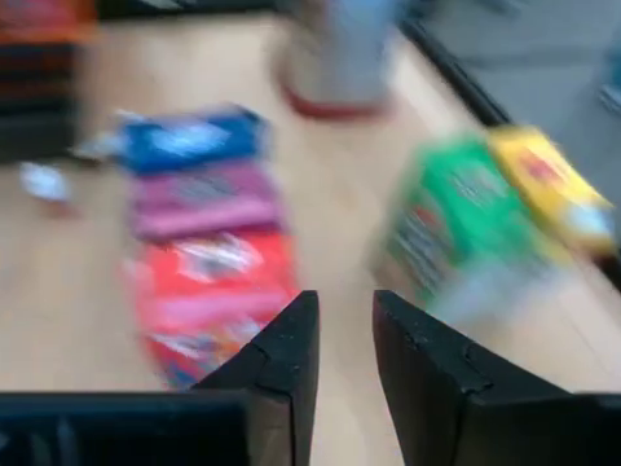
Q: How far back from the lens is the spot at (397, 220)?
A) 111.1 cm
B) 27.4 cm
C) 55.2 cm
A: B) 27.4 cm
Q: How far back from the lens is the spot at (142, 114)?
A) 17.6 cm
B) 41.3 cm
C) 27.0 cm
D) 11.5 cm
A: B) 41.3 cm
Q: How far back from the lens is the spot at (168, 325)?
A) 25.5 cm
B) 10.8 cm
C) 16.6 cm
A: C) 16.6 cm
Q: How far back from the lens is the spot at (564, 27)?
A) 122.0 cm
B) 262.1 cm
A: B) 262.1 cm
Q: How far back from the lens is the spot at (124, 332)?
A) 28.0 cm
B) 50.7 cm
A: A) 28.0 cm
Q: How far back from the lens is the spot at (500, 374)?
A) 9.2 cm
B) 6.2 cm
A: B) 6.2 cm
